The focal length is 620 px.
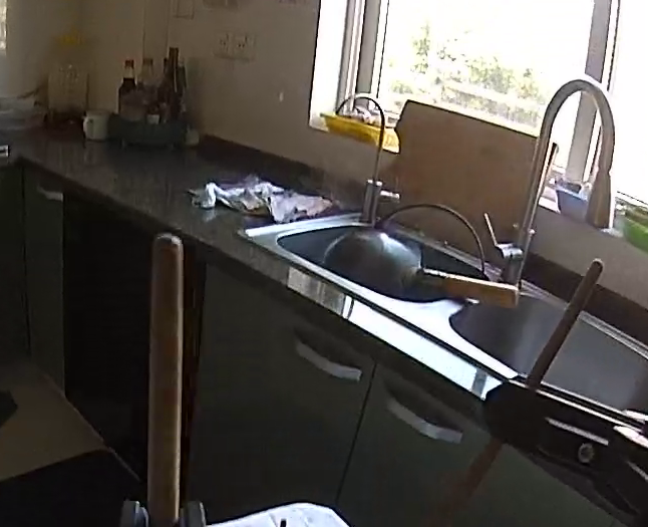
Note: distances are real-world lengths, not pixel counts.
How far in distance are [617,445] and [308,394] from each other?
2.813ft

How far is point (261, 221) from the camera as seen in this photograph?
1.267 meters

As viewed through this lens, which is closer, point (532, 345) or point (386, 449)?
point (386, 449)

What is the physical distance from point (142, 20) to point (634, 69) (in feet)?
5.023

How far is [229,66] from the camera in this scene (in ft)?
5.966

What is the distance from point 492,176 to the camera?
4.215 feet

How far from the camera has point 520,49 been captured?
4.395ft

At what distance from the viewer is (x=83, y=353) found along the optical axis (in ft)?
5.186

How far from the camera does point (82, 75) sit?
2.169m

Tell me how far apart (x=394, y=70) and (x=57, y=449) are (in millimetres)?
1423

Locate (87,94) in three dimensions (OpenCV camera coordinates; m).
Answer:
(-0.863, -0.674, 2.194)

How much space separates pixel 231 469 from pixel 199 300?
347mm

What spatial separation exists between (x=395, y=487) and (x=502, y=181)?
2.261 ft

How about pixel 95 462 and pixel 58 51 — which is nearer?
pixel 95 462

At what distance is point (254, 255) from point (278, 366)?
0.199 m

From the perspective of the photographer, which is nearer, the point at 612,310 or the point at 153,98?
the point at 612,310

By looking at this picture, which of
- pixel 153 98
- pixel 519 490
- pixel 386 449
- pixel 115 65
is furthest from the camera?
pixel 115 65

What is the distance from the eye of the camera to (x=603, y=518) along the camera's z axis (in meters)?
0.647

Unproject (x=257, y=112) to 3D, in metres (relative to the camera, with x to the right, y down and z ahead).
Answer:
(-0.179, -0.444, 1.783)

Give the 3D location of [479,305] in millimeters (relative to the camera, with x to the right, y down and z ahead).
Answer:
(273, 64, 1054)

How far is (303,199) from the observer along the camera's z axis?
4.711 feet

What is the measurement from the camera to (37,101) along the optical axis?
83.85 inches

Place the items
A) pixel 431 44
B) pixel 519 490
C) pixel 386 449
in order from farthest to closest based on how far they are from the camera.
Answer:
pixel 431 44
pixel 386 449
pixel 519 490
